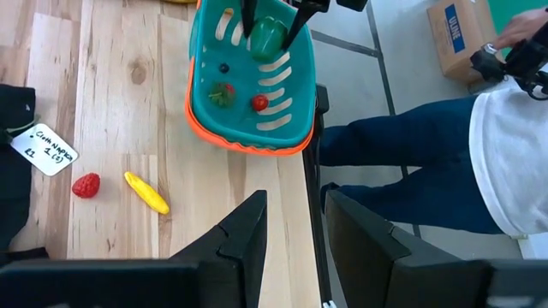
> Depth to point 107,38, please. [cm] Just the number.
35.4
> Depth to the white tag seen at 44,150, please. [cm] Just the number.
29.0
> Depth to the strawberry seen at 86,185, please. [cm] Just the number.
29.1
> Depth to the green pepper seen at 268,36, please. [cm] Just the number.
32.8
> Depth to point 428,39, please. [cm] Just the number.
272.4
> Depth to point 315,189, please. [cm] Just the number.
46.7
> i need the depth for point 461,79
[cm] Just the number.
283.4
